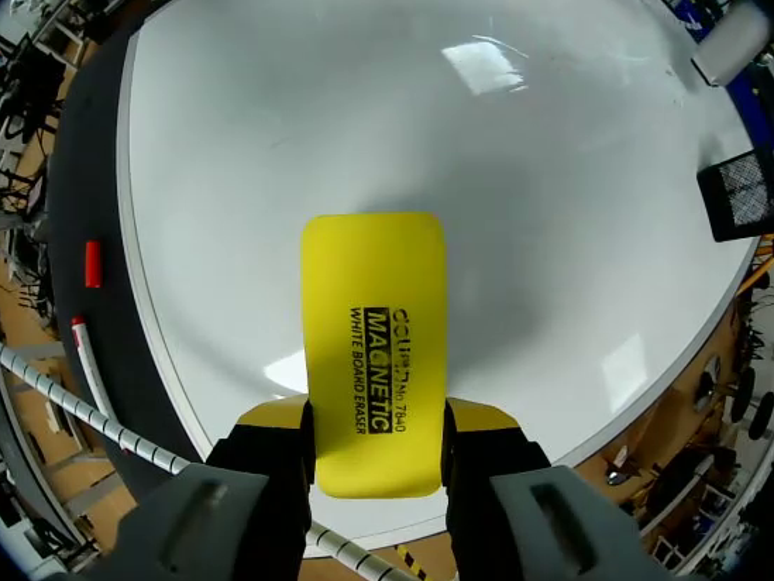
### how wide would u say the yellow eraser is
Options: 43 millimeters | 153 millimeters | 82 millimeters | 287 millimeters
43 millimeters

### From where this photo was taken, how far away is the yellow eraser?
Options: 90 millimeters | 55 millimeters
90 millimeters

